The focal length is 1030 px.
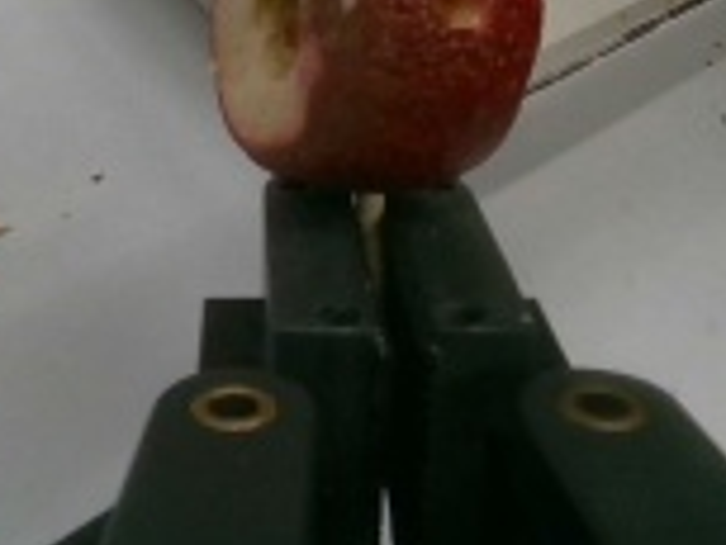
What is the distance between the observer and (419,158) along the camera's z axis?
0.09 meters

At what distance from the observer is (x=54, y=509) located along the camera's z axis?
0.12m

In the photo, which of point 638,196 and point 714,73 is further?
point 714,73

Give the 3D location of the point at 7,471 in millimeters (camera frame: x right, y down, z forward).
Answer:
(-43, 24, 122)

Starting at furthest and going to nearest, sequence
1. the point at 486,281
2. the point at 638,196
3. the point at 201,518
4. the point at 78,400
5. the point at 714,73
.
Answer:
1. the point at 714,73
2. the point at 638,196
3. the point at 78,400
4. the point at 486,281
5. the point at 201,518

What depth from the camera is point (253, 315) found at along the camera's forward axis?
8.8 centimetres

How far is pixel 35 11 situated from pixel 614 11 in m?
0.10

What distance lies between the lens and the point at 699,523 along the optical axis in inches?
2.41

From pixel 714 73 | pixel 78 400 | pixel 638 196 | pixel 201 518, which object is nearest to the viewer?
pixel 201 518

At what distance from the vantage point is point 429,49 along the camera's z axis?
0.254 feet

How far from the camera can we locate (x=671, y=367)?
0.521 ft

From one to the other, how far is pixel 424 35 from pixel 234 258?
0.07m

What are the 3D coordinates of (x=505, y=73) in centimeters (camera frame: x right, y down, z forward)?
(1.1, -1.6, 8.2)

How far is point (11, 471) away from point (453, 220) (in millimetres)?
67

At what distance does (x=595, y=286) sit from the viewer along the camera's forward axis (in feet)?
0.53

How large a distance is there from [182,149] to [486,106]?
7.8cm

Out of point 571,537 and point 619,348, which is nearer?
point 571,537

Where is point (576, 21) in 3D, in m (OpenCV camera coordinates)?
(0.038, -0.045, 0.187)

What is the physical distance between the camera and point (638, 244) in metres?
0.17

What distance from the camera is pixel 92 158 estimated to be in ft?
0.48

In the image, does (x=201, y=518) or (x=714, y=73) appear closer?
(x=201, y=518)
